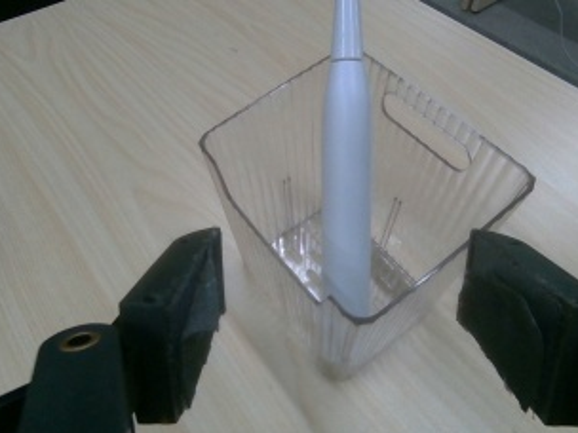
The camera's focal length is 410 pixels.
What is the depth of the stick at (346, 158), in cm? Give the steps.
Real size ≈ 2.2 cm
Opposite edges: (322, 158), (369, 158)
Size in pixels = 369 − 322 = 47 px
Distance = focal length × real size ÷ size in pixels = 410 × 2.2 ÷ 47 = 19.2 cm
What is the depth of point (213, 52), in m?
0.387
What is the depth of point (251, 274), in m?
0.257
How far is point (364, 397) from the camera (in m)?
0.223
